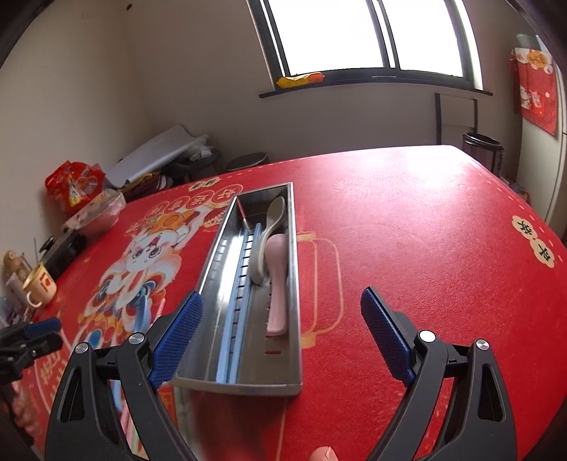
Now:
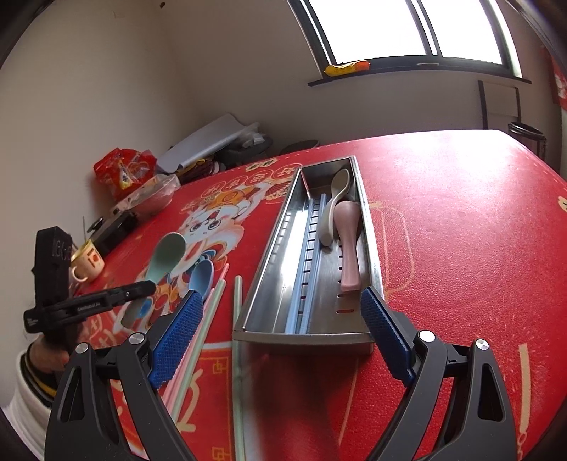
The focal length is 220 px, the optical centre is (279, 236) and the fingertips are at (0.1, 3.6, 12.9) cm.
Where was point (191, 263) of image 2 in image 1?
[134, 295]
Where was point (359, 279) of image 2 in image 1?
[285, 322]
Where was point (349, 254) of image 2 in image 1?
[277, 293]
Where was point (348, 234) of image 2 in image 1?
[277, 272]
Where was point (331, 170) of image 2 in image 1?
[268, 196]
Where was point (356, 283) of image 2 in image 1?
[282, 327]
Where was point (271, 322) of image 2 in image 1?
[205, 363]
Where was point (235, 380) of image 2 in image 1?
[179, 415]
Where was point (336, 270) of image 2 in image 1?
[265, 309]
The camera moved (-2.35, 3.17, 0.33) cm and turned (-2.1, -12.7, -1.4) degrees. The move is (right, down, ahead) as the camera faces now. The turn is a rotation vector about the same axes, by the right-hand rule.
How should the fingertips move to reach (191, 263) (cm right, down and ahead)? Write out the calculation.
In image 1: (134, 295)
Lens distortion: too large to triangulate
Depth ~ 30.6 cm
Right of the camera ~ -12.9 cm
Down from the camera ~ 4.0 cm
Offset = (right, down, depth) - fingertips = (-12.9, 4.0, 30.6) - (0.1, 3.6, 12.9) = (-13.0, 0.4, 17.7) cm
Between the fingers? no
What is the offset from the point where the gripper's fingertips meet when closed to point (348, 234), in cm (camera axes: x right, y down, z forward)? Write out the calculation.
In image 1: (277, 272)
Lens distortion: small
Without the rotation = (277, 272) rotated by (2.1, 12.7, 1.4) degrees = (326, 265)
Shift in y = 265 - 234 = 31 px
Pixels from centre = 265 - 236 = 29 px
Depth = (focal length * move down - pixels from centre * move ahead) / shift = (220 * 3.17 - 29 * 0.33) / 31 = (697.4 - 9.57) / 31 = 687.83 / 31 = 22.2 cm
Right of the camera ~ 7.3 cm
Down from the camera ~ -0.2 cm
Offset = (right, down, depth) - fingertips = (7.3, -0.2, 22.2) - (0.1, 3.6, 12.9) = (7.2, -3.8, 9.3) cm
Between the fingers? no
